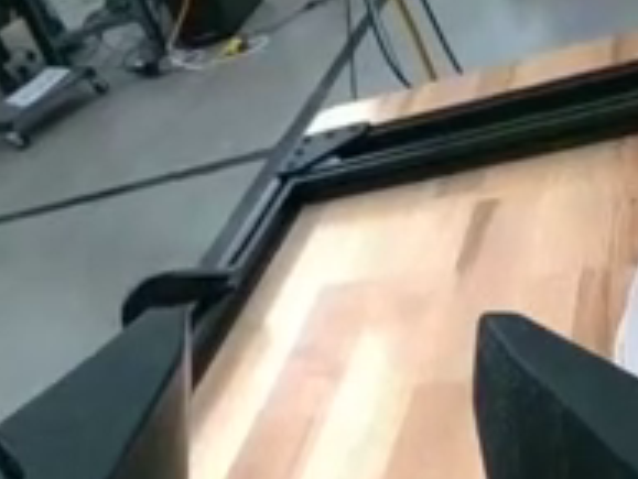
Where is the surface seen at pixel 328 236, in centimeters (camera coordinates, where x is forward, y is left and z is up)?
(87.4, -0.6, 0.4)

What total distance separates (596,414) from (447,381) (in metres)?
0.560

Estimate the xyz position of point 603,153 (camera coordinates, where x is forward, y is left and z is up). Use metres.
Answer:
(0.818, -0.211, 0.066)

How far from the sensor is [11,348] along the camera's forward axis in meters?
2.993

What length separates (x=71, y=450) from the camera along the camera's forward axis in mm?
73

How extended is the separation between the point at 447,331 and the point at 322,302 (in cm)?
12.5

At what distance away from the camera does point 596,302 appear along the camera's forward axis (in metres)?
0.648

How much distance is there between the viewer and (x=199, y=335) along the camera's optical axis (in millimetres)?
778

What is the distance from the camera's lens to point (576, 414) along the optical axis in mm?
83

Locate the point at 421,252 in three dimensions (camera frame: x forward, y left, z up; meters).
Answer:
(0.787, -0.072, -0.008)

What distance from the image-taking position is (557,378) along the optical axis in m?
0.091

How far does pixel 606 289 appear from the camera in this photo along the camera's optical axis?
0.657 meters

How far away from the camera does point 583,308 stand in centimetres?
64.5

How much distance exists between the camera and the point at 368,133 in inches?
38.39

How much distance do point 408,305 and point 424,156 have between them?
19.3 centimetres
